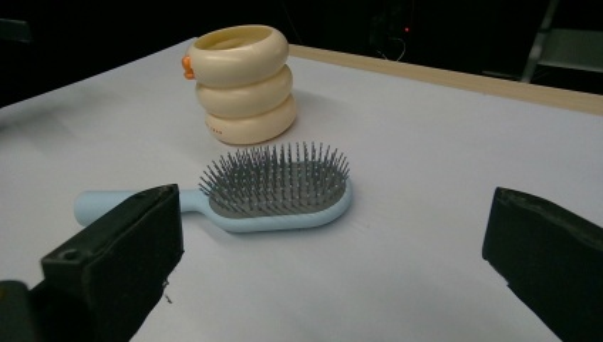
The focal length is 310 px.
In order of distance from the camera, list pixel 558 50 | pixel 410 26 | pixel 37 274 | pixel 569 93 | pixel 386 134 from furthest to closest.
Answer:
pixel 410 26 > pixel 558 50 > pixel 569 93 > pixel 386 134 > pixel 37 274

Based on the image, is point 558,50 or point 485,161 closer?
point 485,161

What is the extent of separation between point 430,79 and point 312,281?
13.04 inches

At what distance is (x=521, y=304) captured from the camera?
0.174 meters

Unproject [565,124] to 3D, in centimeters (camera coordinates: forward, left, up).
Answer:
(29.5, -25.4, 4.4)

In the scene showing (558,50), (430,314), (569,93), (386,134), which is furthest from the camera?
(558,50)

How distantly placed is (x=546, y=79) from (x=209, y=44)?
1622 millimetres

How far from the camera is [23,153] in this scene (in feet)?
1.241

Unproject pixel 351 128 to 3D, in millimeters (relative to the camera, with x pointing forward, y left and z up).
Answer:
(334, -55, 45)

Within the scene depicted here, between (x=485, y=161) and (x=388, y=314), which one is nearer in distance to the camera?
(x=388, y=314)

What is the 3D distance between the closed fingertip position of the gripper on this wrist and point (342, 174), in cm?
13.4

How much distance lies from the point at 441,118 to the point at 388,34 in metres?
1.521

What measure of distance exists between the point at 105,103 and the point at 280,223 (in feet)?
1.299

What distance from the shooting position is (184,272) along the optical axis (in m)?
0.218

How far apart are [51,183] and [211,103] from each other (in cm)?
19.3

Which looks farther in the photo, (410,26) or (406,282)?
(410,26)

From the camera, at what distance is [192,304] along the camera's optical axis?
200 millimetres

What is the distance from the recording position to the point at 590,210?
217 millimetres

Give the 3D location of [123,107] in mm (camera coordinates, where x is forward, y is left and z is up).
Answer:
(447, 259, 92)

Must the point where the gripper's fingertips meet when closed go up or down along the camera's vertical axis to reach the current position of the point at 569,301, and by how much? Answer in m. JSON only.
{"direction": "down", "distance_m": 0.021}

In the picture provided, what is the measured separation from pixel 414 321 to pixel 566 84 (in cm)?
171.3

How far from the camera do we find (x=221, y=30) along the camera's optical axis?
1.080 ft

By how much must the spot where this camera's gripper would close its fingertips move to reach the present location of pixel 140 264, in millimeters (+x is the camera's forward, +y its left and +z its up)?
(-44, 45, -14)

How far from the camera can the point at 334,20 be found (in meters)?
1.324

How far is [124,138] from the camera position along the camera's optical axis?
376 mm

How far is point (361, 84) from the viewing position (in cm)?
41.2

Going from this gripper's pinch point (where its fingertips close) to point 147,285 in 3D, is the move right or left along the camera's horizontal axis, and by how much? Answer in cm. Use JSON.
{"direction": "left", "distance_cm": 4.5}
